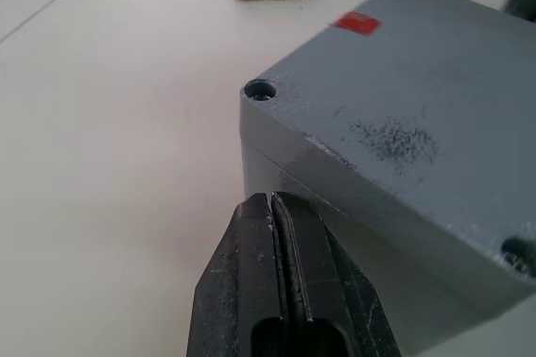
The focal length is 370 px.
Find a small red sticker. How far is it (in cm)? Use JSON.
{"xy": [356, 22], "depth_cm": 10.4}
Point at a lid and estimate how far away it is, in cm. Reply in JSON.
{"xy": [403, 92], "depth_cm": 8.7}
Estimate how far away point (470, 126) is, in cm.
8.0
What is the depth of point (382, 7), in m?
0.108
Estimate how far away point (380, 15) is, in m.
0.106
